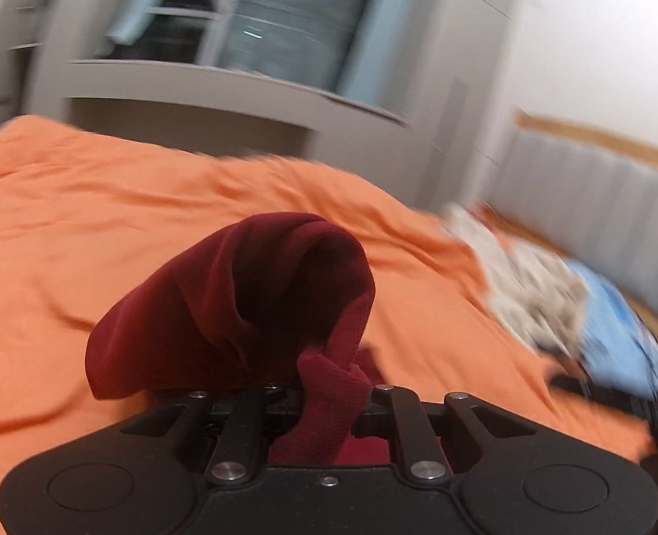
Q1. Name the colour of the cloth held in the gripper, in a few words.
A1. dark red

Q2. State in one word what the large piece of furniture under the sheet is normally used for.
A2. sleeping

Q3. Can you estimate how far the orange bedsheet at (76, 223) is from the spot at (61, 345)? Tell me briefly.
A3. ~0.364 m

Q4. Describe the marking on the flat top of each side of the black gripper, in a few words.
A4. a round outline

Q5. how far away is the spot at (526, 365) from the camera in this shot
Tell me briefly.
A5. 0.453 m or so.

